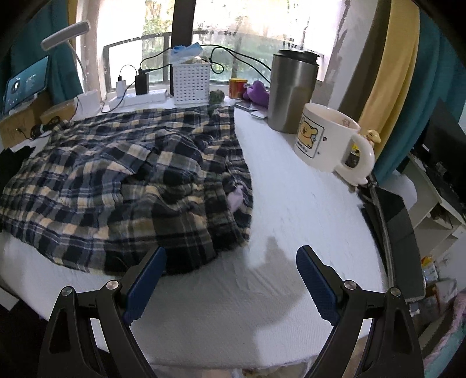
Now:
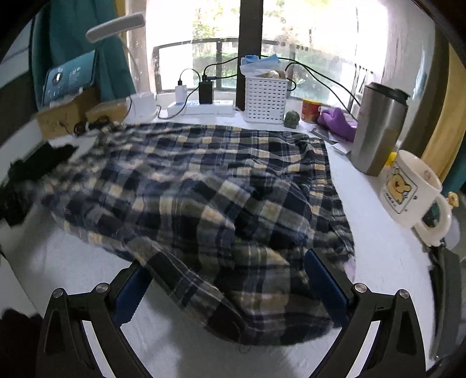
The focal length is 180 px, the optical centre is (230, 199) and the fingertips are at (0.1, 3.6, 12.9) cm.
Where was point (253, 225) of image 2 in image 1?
[152, 172]
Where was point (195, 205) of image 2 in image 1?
[105, 161]
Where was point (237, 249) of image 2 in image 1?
[126, 186]
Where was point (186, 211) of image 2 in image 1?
[99, 167]
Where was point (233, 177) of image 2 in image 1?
[142, 141]
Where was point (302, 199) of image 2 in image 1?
[192, 147]
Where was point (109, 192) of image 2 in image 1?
[55, 171]
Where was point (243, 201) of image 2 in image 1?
[144, 156]
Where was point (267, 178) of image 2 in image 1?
[166, 136]
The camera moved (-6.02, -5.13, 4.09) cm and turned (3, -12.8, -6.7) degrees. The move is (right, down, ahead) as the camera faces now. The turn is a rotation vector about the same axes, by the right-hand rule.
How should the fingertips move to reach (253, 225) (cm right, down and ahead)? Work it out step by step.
Same point in image 1: (152, 172)
Lens distortion: too large to triangulate
Depth by eye ≈ 15.2 cm
Right of the camera = (x − centre x) × depth ÷ focal length = (253 − 230) × 15.2 ÷ 180 = 1.9 cm
Down from the camera = (y − centre y) × depth ÷ focal length = (225 − 199) × 15.2 ÷ 180 = 2.2 cm
From the fingertips = (right, down, depth) − fingertips = (1.9, 2.2, 15.2) − (0.1, 3.6, 12.9) = (1.8, -1.4, 2.3) cm
Between the fingers? no
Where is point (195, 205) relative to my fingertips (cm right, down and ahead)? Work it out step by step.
Same point in image 1: (105, 161)
Lens distortion: too large to triangulate
Depth by eye ≈ 14.4 cm
Right of the camera = (x − centre x) × depth ÷ focal length = (195 − 230) × 14.4 ÷ 180 = -2.8 cm
Down from the camera = (y − centre y) × depth ÷ focal length = (205 − 199) × 14.4 ÷ 180 = 0.5 cm
From the fingertips = (right, down, depth) − fingertips = (-2.8, 0.5, 14.4) − (0.1, 3.6, 12.9) = (-2.9, -3.1, 1.5) cm
Between the fingers? no
